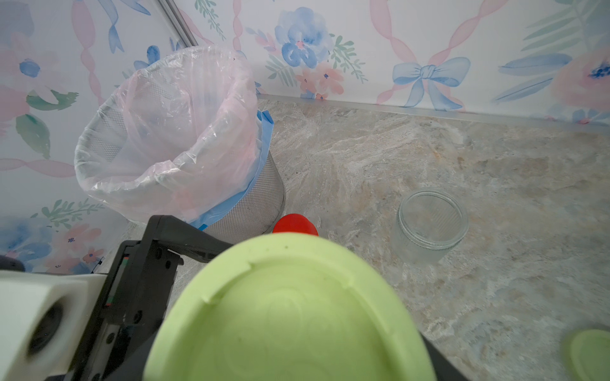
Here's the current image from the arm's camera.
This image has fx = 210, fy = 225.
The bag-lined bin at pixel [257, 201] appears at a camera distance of 38.6 cm.
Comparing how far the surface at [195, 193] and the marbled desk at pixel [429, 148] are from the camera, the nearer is the surface at [195, 193].
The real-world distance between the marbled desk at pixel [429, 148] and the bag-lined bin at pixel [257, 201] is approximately 39.3 cm.
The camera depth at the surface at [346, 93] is 61.1 cm.
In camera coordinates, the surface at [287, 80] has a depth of 66.7 cm.
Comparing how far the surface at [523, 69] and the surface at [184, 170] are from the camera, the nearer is the surface at [184, 170].
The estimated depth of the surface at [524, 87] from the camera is 42.5 cm.
